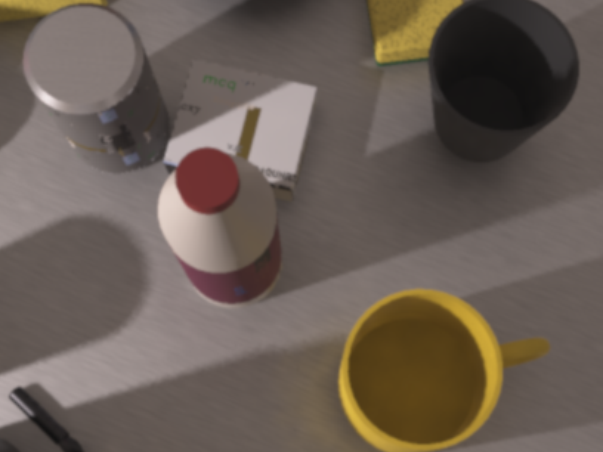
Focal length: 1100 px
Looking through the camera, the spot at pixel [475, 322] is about 61.4 centimetres away.
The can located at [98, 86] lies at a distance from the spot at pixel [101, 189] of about 12.6 centimetres.
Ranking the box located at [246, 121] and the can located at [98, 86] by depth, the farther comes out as the box.
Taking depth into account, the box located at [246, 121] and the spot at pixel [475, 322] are 19.9 centimetres apart.
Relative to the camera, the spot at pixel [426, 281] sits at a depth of 70.2 centimetres.
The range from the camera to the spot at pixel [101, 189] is 71.9 centimetres.
